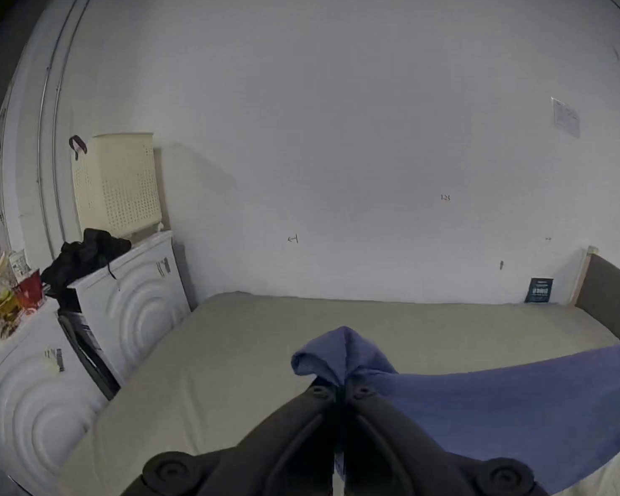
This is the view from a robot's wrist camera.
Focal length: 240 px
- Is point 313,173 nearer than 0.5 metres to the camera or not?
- Nope.
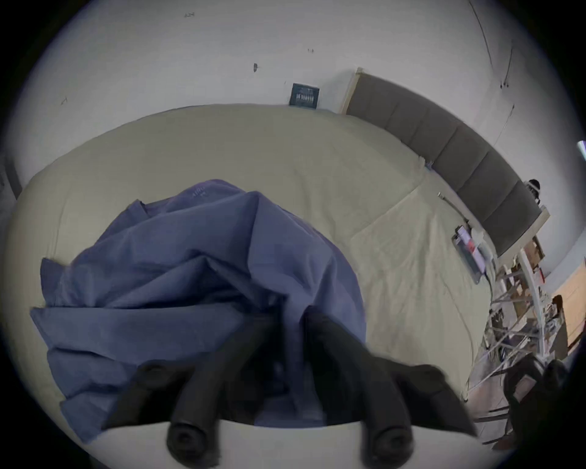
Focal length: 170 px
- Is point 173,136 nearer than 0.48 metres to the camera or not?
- Yep.
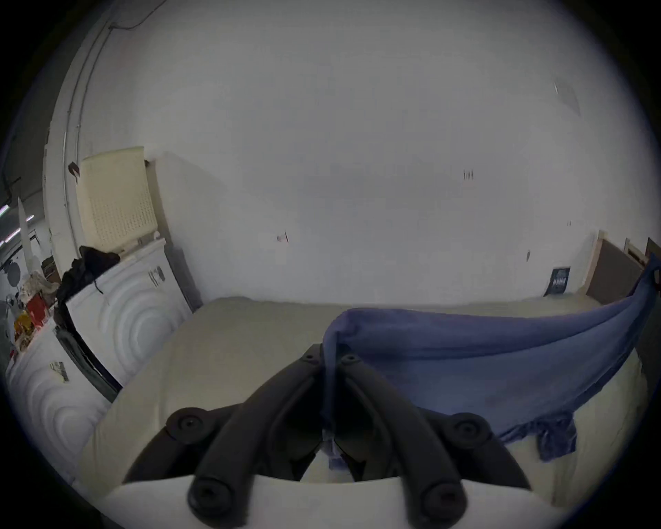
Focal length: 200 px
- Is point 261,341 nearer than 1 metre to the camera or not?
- Yep.
